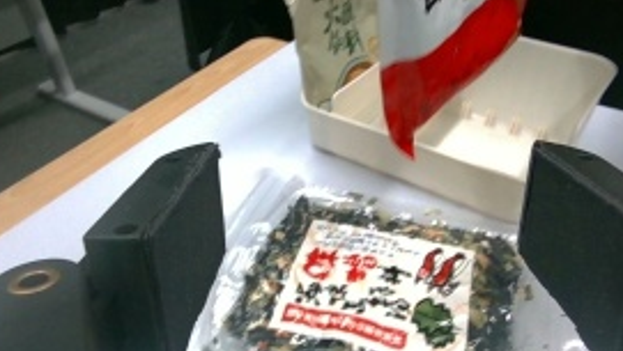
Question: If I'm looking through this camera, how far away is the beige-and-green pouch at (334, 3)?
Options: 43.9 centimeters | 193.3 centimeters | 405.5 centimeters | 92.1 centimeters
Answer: 43.9 centimeters

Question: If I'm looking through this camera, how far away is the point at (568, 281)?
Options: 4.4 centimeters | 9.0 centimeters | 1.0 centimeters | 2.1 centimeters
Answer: 9.0 centimeters

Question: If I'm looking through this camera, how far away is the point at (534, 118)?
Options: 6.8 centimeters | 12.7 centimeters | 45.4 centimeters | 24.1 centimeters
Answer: 45.4 centimeters

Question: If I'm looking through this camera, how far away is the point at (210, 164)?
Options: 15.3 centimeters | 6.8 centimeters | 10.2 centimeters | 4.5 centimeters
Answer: 10.2 centimeters

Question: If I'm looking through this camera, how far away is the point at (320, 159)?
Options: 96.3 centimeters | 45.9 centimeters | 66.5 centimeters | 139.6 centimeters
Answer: 45.9 centimeters

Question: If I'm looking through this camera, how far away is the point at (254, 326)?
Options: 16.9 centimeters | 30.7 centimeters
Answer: 30.7 centimeters

